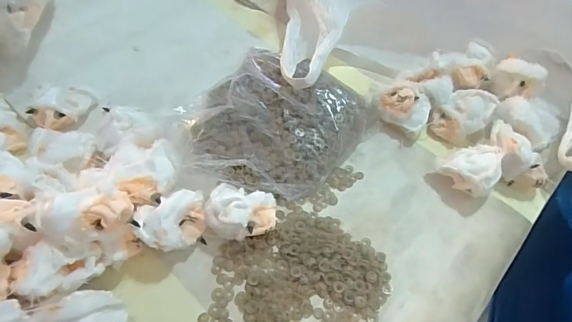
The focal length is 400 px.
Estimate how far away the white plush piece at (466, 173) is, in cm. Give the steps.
Edges: (436, 170), (501, 170)
Physical size ≈ 6.3 cm
Size in the image = 501 - 436 = 65 px
Distance from the camera = focal length · physical size / size in the image = 400 · 6.3 / 65 = 38.8 cm
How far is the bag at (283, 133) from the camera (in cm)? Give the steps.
Edges: (207, 92), (344, 160)
Physical size ≈ 15.2 cm
Size in the image = √((344 - 207)² + (160 - 92)²) = 153 px
Distance from the camera = focal length · physical size / size in the image = 400 · 15.2 / 153 = 39.7 cm
